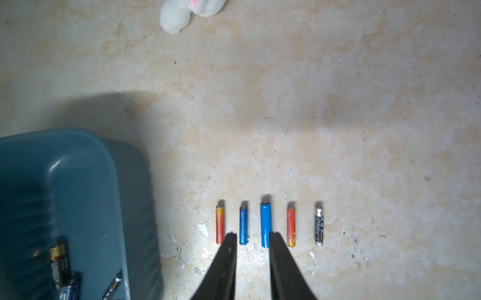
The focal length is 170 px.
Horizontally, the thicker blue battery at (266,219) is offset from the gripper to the right.
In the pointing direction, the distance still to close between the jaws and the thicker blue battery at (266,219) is eight centimetres.
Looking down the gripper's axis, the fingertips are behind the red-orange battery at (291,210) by nine centimetres.
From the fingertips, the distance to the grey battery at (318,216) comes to fourteen centimetres.
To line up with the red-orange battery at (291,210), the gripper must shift right.
